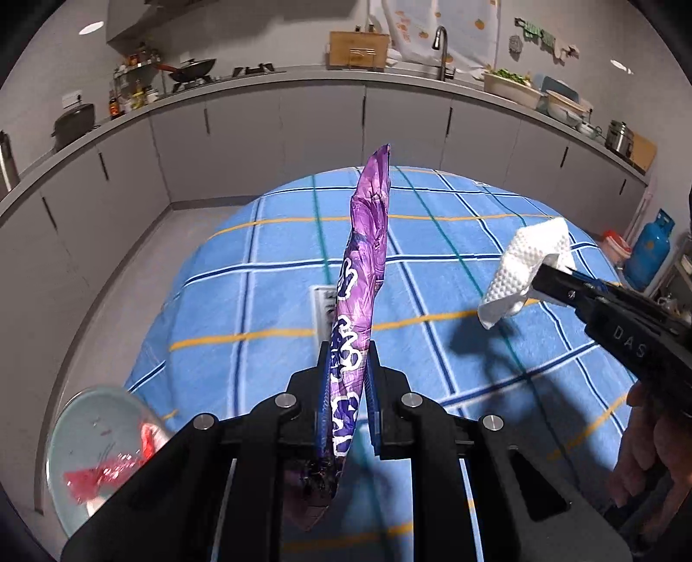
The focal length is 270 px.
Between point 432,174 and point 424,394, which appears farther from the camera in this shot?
point 432,174

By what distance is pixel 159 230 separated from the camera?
136.4cm

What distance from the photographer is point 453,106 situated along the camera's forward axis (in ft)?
3.406

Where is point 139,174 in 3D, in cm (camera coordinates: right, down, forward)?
(-118.2, -62.6, 108.2)

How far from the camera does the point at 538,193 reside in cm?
131.7

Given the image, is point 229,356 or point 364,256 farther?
point 229,356

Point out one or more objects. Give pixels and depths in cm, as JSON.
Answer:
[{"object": "blue checked tablecloth", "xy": [260, 303], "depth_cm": 22.5}]

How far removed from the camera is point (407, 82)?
3.188 feet

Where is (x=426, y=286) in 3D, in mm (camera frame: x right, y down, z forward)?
(79, 3, 258)

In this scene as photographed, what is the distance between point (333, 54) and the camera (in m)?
1.193

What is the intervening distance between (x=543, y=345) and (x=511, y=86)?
5.107ft

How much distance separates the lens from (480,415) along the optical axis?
0.545 ft

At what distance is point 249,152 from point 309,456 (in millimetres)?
1511

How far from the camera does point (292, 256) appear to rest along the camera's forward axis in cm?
27.1

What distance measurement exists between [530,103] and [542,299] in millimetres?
1628

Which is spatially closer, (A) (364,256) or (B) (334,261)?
(A) (364,256)

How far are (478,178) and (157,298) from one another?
1.788 meters

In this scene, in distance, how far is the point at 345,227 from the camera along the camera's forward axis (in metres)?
0.315
